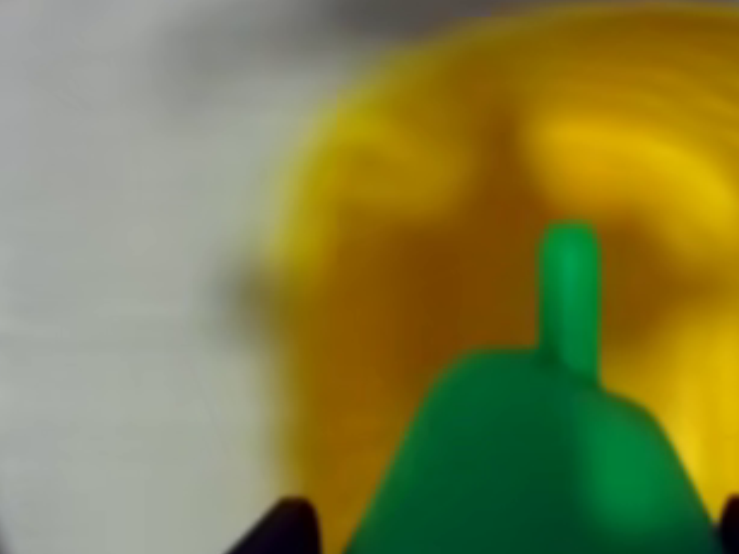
the spot at (381, 379) camera depth:
28.7cm.
viewer distance to the spot at (229, 63):
32.3cm.
depth reading for the spot at (518, 186):
31.1cm.
the spot at (210, 364) distance from viewpoint:
32.5cm.
